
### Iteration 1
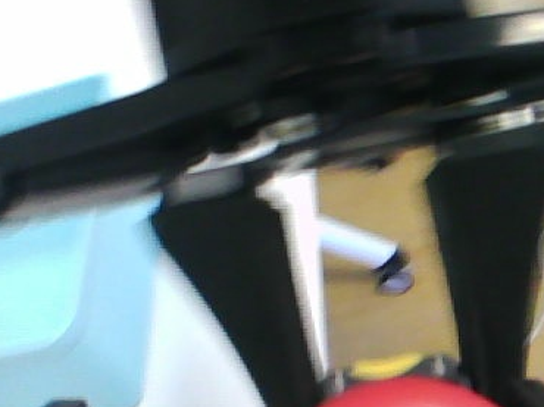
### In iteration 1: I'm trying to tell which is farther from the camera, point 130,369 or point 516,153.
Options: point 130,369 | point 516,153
point 130,369

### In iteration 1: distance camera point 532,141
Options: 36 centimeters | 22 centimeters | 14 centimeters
14 centimeters


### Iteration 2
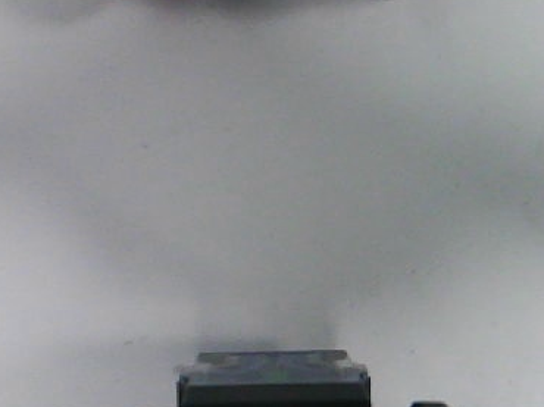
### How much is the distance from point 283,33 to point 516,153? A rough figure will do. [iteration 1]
5 centimeters

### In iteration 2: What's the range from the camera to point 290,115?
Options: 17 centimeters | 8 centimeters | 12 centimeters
17 centimeters

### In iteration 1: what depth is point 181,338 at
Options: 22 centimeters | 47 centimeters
47 centimeters

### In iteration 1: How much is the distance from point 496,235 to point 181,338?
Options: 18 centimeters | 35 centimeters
35 centimeters

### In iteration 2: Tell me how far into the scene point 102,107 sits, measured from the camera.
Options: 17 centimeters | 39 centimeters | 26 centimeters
17 centimeters

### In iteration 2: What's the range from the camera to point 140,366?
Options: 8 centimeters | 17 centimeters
17 centimeters

